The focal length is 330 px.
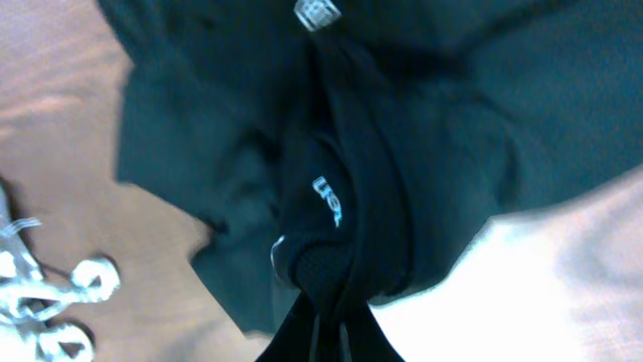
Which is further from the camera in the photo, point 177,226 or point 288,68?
point 177,226

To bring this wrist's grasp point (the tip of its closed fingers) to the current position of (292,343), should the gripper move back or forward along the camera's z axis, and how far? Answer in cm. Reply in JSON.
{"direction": "back", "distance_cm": 3.6}

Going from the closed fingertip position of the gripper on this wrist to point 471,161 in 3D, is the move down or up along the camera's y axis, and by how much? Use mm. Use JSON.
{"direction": "up", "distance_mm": 46}

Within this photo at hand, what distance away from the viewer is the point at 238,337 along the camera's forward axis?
0.787 feet

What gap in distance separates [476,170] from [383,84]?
0.076 metres

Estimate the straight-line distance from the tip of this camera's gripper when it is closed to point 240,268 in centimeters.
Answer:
13.9

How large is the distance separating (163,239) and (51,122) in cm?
12.2

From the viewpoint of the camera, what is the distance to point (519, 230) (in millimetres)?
201

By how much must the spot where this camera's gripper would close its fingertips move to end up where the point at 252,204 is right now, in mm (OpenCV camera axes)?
(-46, -18, 119)

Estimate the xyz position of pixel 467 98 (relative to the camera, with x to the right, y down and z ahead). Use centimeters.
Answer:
(8.5, -4.9, 19.3)

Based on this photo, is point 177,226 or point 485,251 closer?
point 485,251

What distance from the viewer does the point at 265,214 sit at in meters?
0.214

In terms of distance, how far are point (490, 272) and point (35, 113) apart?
1.126 feet

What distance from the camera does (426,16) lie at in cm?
19.0

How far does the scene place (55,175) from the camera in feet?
0.809

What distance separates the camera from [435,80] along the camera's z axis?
0.638 feet

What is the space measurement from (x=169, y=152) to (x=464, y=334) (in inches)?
9.12

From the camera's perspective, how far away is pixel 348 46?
19.8 centimetres

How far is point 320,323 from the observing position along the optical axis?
71 millimetres

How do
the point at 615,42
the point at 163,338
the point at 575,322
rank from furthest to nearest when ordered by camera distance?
the point at 163,338
the point at 575,322
the point at 615,42

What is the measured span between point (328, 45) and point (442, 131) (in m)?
0.086

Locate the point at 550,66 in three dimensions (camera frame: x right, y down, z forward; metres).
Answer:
(0.128, -0.065, 0.183)

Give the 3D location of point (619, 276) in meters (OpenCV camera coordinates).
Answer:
(0.179, 0.058, 0.196)

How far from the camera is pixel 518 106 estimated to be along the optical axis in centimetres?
18.9

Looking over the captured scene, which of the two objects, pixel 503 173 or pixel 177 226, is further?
pixel 177 226

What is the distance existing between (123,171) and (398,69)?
0.194 metres

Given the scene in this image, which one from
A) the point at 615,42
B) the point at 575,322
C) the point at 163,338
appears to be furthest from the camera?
the point at 163,338
